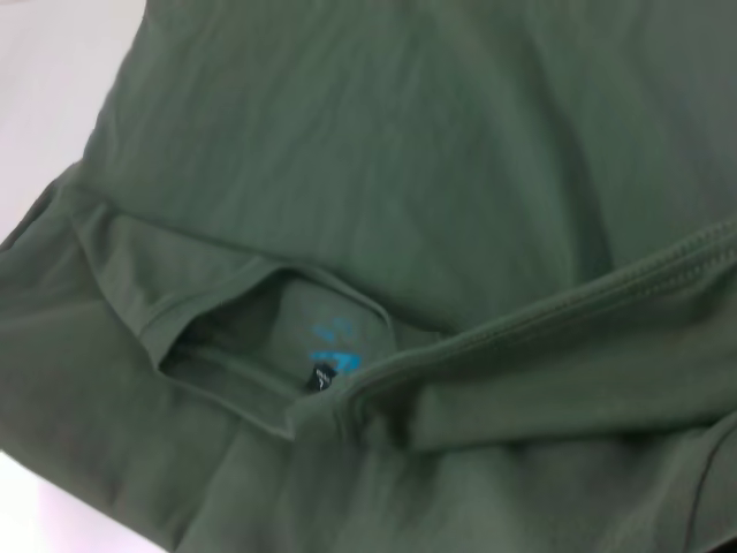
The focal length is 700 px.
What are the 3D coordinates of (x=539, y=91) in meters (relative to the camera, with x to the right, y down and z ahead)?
(0.079, -0.090, 0.338)

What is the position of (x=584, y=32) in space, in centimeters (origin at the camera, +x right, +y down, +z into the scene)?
(10.0, -11.8, 33.7)

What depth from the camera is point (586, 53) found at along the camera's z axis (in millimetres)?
333

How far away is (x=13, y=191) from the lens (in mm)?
589

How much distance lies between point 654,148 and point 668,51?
4.6 centimetres

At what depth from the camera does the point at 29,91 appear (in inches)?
25.04

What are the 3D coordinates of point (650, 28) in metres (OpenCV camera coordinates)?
(0.125, -0.114, 0.321)

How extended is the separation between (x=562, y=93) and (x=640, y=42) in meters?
0.040

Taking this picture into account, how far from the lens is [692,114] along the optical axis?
11.88 inches

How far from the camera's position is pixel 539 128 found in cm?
33.0

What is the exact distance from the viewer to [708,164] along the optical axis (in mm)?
293

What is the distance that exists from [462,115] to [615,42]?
0.078 m

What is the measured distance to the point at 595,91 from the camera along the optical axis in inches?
12.83

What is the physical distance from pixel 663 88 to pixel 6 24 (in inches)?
26.49

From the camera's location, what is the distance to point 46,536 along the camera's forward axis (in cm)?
42.3

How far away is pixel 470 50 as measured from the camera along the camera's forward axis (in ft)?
1.187

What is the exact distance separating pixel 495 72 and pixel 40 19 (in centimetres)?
52.9
